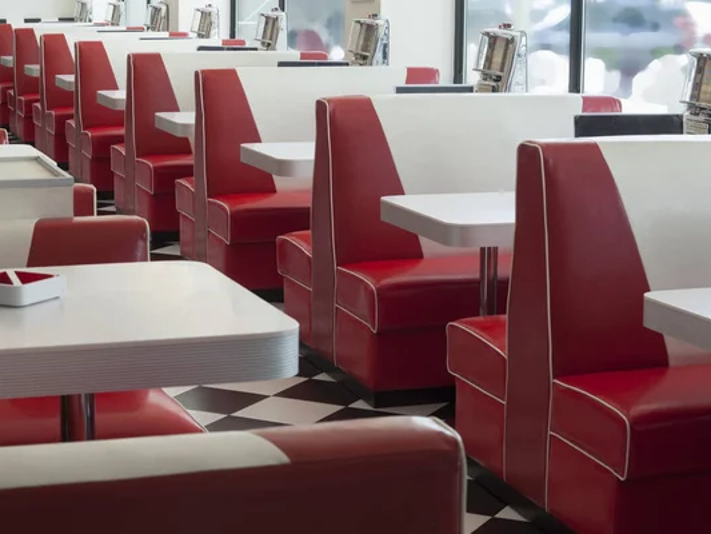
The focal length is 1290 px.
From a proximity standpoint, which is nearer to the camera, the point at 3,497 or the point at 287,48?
the point at 3,497

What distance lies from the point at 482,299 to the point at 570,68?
3.35 meters

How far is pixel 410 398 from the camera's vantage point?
392cm

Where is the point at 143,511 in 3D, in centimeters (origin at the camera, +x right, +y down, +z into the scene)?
(-15, 17, 90)

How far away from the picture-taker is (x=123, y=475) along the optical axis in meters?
0.89

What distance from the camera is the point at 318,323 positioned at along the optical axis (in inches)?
170

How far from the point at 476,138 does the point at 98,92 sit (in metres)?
3.53

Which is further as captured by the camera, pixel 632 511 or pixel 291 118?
pixel 291 118

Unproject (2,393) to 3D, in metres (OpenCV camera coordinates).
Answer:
(-0.45, 0.16, 1.65)

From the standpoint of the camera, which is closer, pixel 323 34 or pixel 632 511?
pixel 632 511

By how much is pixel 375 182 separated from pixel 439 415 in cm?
78

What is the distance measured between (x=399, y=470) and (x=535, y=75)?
6.33 metres

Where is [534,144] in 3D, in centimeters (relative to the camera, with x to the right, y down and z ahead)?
(39, -27, 283)

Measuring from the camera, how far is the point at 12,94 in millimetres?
11266

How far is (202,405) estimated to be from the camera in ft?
12.9

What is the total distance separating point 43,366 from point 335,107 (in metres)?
2.46

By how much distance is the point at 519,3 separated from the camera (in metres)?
7.24

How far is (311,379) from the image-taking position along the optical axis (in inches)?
167

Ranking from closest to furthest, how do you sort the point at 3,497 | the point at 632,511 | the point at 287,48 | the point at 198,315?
the point at 3,497
the point at 198,315
the point at 632,511
the point at 287,48

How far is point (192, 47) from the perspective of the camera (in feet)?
27.9

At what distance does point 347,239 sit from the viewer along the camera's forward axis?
4.05 metres

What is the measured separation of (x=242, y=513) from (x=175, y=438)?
0.24 feet

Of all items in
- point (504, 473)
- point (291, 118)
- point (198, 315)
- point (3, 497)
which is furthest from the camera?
point (291, 118)
